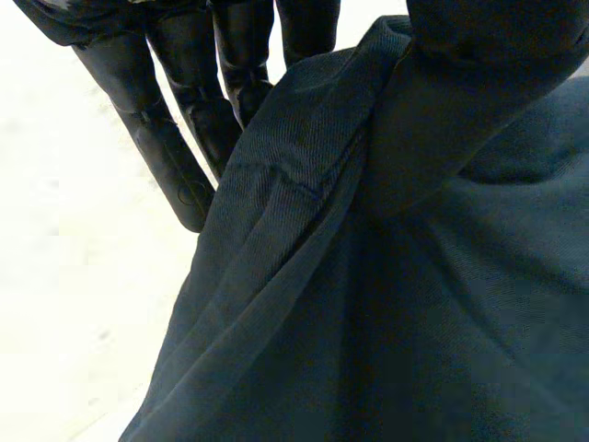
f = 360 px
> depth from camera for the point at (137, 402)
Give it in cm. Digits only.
52
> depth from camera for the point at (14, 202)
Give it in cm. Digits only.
48
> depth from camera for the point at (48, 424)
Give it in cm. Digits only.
50
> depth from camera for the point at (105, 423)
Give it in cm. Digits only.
51
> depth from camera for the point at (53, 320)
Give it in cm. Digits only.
50
